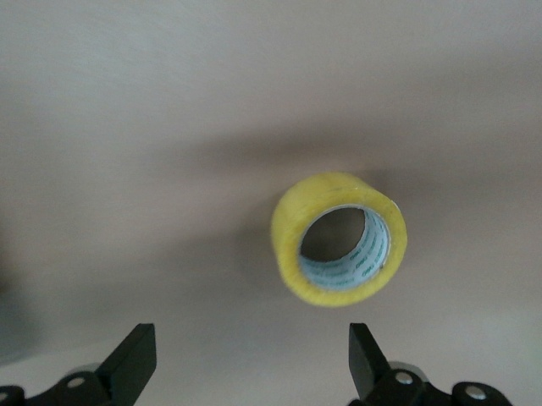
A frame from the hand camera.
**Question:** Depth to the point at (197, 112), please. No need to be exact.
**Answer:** about 264 millimetres

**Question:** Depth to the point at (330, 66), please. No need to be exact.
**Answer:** about 267 millimetres

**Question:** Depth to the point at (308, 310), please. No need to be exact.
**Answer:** about 348 millimetres

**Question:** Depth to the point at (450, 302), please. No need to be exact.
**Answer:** about 376 millimetres

